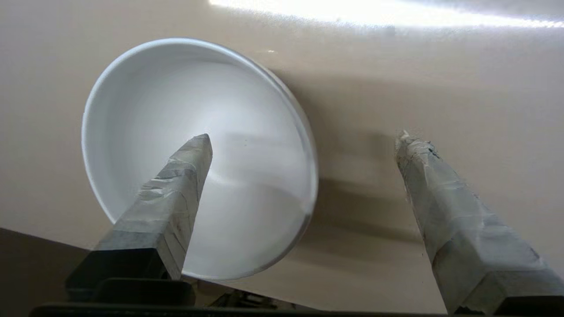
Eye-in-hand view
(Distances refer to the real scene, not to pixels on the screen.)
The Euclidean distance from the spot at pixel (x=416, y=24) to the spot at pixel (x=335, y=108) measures 5.7 centimeters.
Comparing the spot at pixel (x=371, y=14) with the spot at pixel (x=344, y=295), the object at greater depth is the spot at pixel (x=344, y=295).
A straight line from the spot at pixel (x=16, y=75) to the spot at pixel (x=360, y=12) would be 23.7 centimeters long.
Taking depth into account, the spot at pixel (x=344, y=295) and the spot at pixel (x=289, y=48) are 16.9 centimeters apart.
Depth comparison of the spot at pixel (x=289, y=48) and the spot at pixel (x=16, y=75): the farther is the spot at pixel (x=16, y=75).
